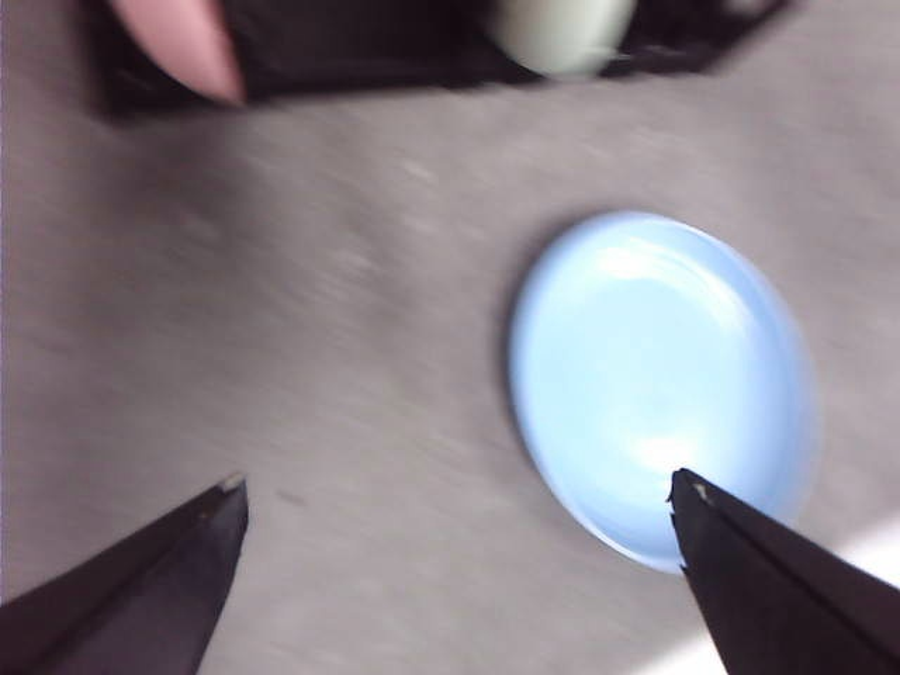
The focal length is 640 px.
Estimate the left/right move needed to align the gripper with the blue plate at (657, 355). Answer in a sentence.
It comes to 11.9 cm to the right.

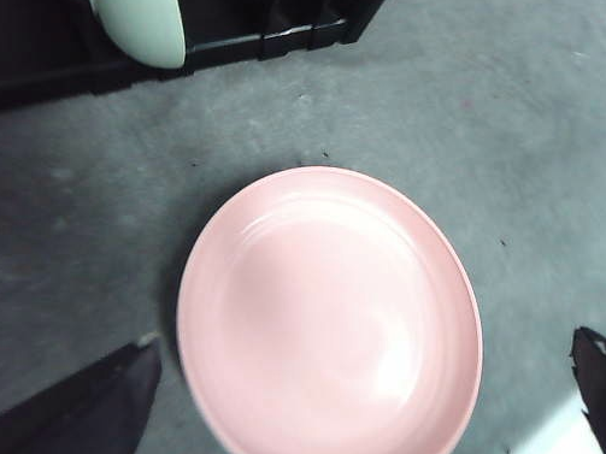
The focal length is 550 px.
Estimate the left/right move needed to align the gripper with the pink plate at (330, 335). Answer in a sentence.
It comes to 2.5 cm to the left.

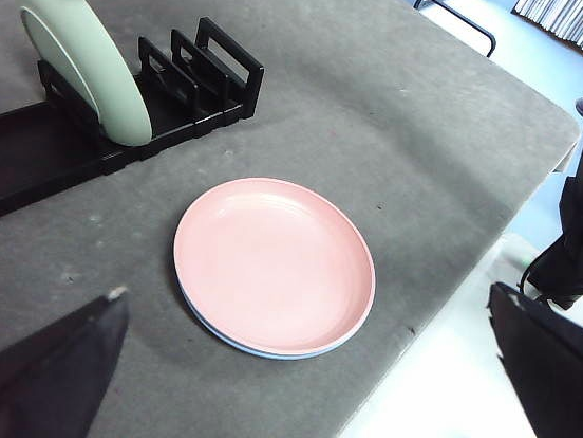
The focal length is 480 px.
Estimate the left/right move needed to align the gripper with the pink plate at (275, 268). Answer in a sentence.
It comes to 3.7 cm to the left.

